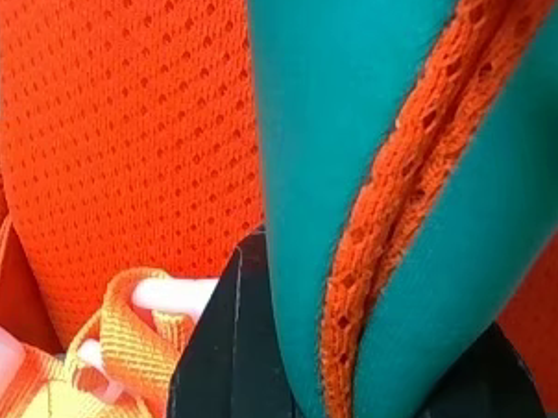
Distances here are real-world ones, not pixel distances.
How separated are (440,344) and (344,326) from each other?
0.011 metres

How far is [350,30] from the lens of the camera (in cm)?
6.9

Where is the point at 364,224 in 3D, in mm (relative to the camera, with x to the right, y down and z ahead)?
(9, 2, 73)

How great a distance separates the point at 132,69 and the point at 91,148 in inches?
0.77

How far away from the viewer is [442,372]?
0.270ft

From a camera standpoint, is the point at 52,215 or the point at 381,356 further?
the point at 52,215

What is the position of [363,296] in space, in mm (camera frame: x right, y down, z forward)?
(9, 9, 77)

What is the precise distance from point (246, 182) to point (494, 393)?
5.5 centimetres

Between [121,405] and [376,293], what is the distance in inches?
3.01

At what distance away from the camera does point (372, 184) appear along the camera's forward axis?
0.072 m

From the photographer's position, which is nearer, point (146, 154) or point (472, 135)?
point (472, 135)

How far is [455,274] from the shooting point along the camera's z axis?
0.242ft

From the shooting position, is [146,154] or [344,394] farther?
[146,154]

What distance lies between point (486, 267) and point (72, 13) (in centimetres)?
8.1

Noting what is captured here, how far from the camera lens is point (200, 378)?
8.5 centimetres

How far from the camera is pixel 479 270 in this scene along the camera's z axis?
74 millimetres

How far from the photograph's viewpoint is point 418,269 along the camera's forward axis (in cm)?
7.4

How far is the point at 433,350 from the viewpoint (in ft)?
0.258

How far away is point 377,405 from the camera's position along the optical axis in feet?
0.269

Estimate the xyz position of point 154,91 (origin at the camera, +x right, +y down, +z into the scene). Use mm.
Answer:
(-21, -20, 121)

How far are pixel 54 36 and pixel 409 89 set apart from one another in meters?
0.077
